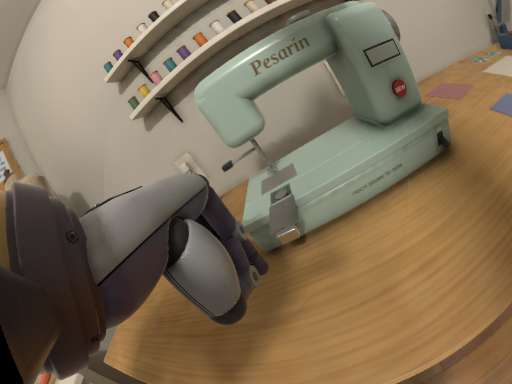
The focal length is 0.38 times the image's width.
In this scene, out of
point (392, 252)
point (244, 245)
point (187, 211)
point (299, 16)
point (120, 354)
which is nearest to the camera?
point (187, 211)

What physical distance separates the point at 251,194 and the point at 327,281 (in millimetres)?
205

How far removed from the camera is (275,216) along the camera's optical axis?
0.815 feet

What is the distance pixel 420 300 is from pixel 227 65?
36.2 cm

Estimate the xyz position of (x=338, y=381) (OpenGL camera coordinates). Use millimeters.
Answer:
(73, -168, -101)

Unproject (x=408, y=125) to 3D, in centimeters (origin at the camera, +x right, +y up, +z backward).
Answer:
(22.5, 9.8, -21.2)

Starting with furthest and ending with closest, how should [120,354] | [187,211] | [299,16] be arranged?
[120,354], [299,16], [187,211]

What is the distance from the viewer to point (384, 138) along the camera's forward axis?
0.753ft

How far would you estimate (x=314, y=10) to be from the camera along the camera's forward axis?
387 mm

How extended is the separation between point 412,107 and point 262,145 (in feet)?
1.499

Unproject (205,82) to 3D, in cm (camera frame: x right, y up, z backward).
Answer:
(-7.4, 15.9, -24.5)

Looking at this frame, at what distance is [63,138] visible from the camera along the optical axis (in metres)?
0.591

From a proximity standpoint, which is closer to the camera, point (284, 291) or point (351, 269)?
point (351, 269)

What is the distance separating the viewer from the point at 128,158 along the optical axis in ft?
2.114

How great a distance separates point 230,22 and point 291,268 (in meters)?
0.651

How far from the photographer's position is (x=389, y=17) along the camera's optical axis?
0.542 feet

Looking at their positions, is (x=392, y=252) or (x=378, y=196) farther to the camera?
(x=378, y=196)

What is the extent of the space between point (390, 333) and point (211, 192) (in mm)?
201

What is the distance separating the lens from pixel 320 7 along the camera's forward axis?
379 millimetres

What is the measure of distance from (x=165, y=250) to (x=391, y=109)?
32.5cm

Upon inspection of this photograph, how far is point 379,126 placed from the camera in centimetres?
26.2

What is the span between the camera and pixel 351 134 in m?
0.302

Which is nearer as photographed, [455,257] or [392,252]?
[455,257]
